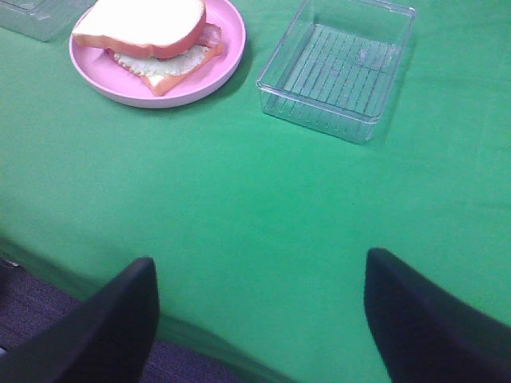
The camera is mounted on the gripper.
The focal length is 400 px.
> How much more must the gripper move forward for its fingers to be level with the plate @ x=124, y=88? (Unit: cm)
approximately 35.3 centimetres
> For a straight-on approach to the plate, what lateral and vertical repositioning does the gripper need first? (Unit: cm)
left: 13.8 centimetres; up: 0.6 centimetres
